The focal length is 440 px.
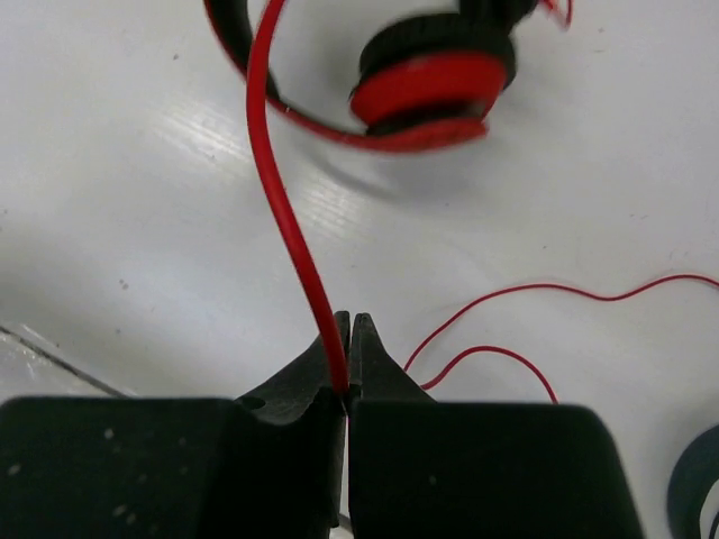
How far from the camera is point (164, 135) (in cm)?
36.6

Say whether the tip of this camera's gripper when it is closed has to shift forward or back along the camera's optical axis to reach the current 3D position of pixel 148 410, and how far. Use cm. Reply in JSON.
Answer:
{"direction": "back", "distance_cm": 11.6}

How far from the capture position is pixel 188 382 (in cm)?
37.0

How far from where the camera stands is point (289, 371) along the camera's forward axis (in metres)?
0.093

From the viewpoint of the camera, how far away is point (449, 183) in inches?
14.35

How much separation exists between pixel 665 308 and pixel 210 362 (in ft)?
1.259

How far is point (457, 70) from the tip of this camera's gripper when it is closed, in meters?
0.134

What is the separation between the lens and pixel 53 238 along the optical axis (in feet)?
1.210

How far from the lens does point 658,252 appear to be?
0.363 meters

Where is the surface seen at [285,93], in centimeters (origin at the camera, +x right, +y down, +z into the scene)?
(-6.9, -14.3, 36.4)

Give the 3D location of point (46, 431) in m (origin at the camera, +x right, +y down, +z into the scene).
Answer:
(-0.024, 0.012, 0.032)

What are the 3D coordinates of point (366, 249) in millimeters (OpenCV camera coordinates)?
(-2, -14, 367)

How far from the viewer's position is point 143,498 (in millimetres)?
29

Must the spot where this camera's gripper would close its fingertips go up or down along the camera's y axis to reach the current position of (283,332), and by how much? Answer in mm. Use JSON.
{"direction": "down", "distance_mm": 37}

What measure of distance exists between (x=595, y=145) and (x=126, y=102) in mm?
393

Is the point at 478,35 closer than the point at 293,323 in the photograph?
Yes

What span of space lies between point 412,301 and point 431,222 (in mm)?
67

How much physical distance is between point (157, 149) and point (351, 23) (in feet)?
0.631

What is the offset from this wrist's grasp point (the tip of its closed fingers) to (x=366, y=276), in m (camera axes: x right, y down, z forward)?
(0.004, -0.010, 0.218)

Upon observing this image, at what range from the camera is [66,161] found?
367 mm

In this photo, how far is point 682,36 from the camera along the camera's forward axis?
1.178 ft

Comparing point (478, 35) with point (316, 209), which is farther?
point (316, 209)

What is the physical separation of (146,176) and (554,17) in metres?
0.363

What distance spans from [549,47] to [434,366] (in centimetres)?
28.1

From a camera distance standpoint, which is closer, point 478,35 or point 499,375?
point 478,35
